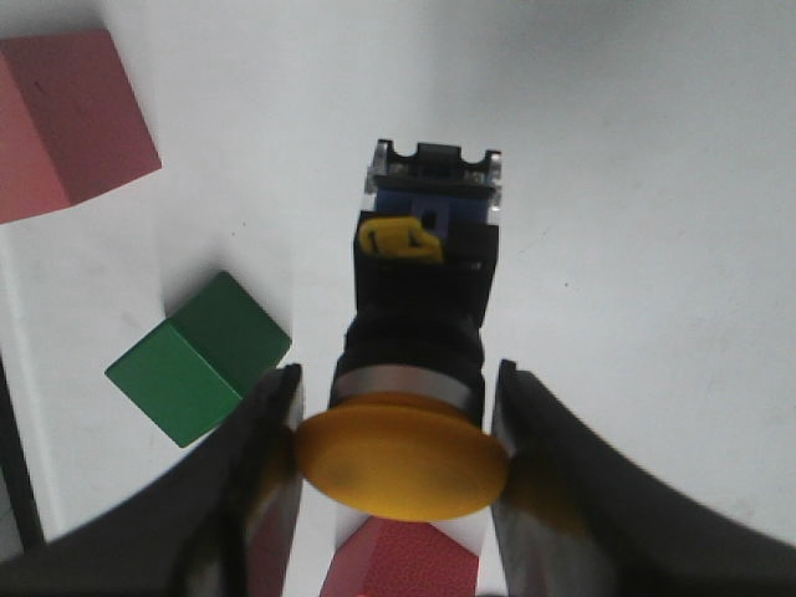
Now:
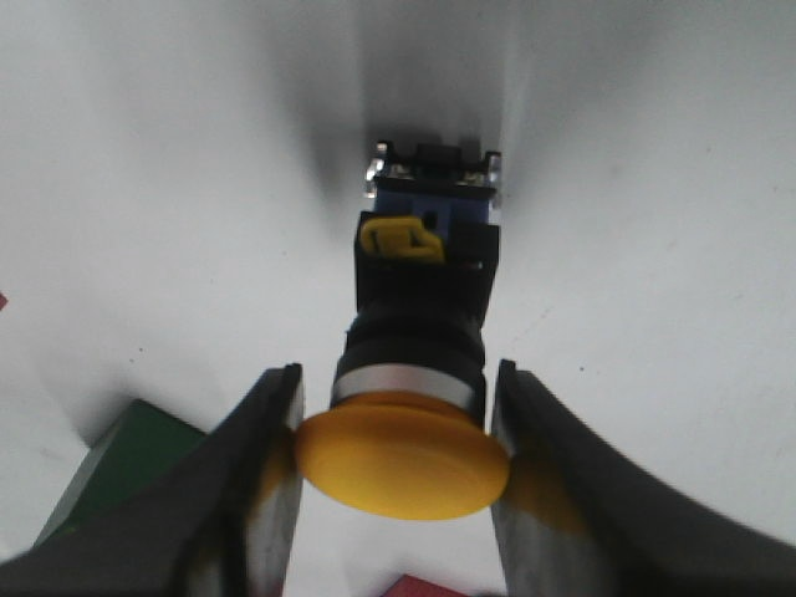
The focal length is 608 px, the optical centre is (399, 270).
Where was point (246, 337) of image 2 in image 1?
[327, 224]
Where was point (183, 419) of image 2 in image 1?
[252, 296]
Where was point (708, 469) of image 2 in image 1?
[649, 401]
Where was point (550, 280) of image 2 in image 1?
[555, 203]
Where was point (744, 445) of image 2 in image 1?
[678, 378]
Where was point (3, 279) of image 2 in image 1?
[167, 147]
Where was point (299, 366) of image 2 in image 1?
on the gripper
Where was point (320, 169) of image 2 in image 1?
[420, 93]
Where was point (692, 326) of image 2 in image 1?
[647, 257]
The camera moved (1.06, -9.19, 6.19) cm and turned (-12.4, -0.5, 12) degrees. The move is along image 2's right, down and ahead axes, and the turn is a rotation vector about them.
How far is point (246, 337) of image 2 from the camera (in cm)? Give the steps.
Same point in image 1: (327, 224)
Lens distortion: small
With the camera's turn undone = (327, 224) rotated by (12.4, 0.5, -12) degrees = (307, 105)
Shift in y = 105 - 337 = -232 px
Pixels from centre = 105 - 270 = -165 px
Depth = (focal length × move down - pixels from centre × move ahead) / shift = (608 × (-9.19) - (-165) × 6.19) / (-232) = (-5587.52 - (-1021.35)) / (-232) = -4566.17 / (-232) = 19.7 cm
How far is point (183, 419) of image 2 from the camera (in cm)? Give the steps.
Same point in image 1: (252, 296)
Lens distortion: small
With the camera's turn undone = (252, 296) rotated by (12.4, 0.5, -12) degrees = (251, 194)
Shift in y = 194 - 419 = -225 px
Pixels from centre = 194 - 270 = -76 px
Depth = (focal length × move down - pixels from centre × move ahead) / shift = (608 × (-9.19) - (-76) × 6.19) / (-225) = (-5587.52 - (-470.44)) / (-225) = -5117.08 / (-225) = 22.7 cm
